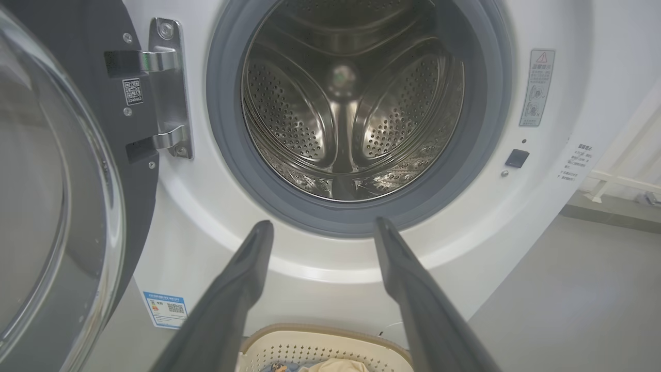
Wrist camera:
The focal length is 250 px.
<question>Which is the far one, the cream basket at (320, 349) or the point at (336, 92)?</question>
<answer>the point at (336, 92)</answer>
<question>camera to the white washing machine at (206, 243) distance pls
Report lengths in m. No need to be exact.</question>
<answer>0.35 m</answer>
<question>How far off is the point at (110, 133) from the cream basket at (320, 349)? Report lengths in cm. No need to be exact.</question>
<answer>43 cm</answer>
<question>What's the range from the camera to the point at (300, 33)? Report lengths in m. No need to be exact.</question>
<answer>0.53 m</answer>
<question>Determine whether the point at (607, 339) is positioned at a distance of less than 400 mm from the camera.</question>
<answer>nope</answer>
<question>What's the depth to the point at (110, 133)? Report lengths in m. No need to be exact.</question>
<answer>0.19 m</answer>
